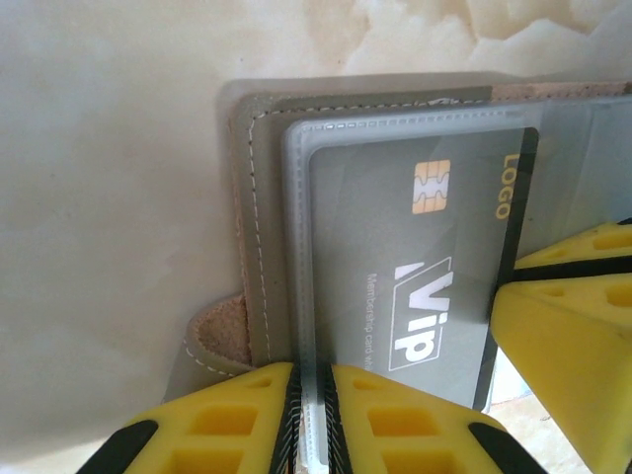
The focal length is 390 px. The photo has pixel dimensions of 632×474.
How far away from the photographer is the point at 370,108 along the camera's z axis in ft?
0.258

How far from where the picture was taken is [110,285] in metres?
0.075

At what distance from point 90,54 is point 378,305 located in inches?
2.87

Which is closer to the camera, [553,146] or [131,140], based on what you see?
[131,140]

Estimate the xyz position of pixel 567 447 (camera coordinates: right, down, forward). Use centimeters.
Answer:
(11.6, 9.4, 17.3)

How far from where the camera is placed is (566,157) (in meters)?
0.096

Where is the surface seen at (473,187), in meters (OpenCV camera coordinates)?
(0.037, -0.012, 0.086)

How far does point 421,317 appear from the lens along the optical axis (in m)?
0.095

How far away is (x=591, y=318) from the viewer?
7.4 centimetres

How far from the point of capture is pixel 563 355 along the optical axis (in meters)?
0.080

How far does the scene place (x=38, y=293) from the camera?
7.1 cm

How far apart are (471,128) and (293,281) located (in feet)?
0.161

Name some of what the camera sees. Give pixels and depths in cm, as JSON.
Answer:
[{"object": "card holder", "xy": [265, 197], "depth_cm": 7.6}, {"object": "worktop", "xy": [109, 197], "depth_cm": 6.9}, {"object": "grey VIP card", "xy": [395, 257], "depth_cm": 8.6}]

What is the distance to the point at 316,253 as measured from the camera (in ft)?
0.261

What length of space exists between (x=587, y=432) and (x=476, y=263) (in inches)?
1.58

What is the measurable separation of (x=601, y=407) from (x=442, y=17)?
0.083 m
